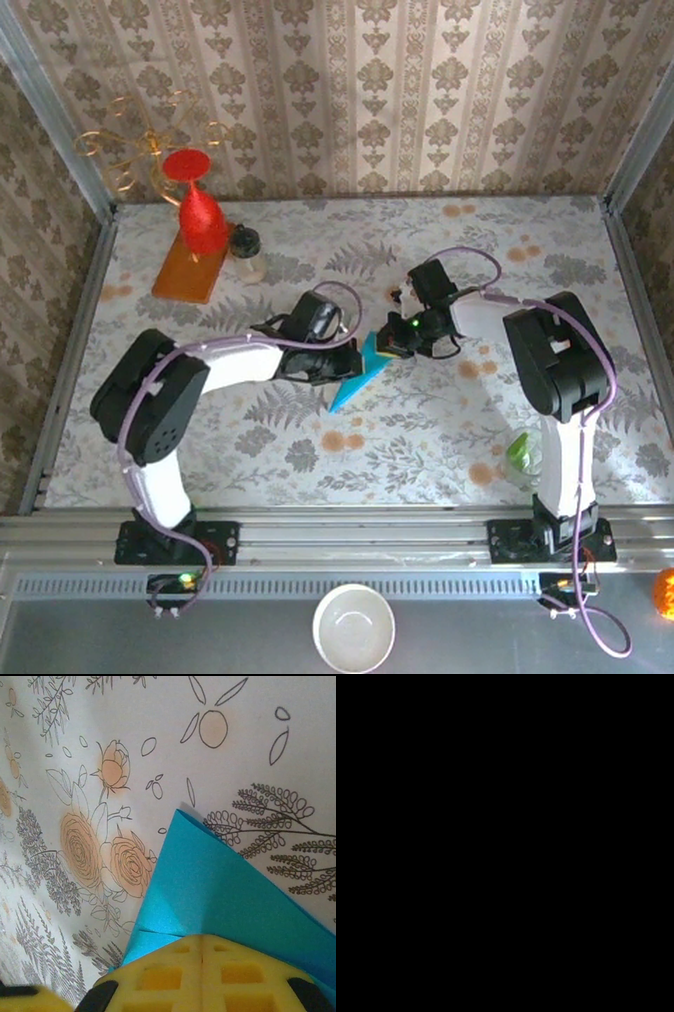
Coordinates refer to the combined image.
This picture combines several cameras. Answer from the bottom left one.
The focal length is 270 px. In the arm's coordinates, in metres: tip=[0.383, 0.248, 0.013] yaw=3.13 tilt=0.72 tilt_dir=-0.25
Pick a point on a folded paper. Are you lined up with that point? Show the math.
Folded paper: at (218, 886)
Going straight down, the gripper lands at: (204, 946)
Gap right in the image ~ 0.007 m
Gap up in the image ~ 0.025 m
Image right, in the arm's axes = (cos(yaw), sin(yaw)) = (cos(3.13), sin(3.13)) = (-1.000, 0.012)
Image up, in the arm's axes = (-sin(yaw), cos(yaw)) = (-0.012, -1.000)
Move = gap right * image right + gap up * image up = 0.007 * (-1.000, 0.012) + 0.025 * (-0.012, -1.000) = (-0.007, -0.025) m
Goal = tip + move = (0.383, 0.248) + (-0.007, -0.025) = (0.376, 0.223) m
Distance to move = sqrt((-0.007)**2 + (-0.025)**2) = 0.026 m
Lined up (within 0.02 m)? 0.026 >= 0.02, so no
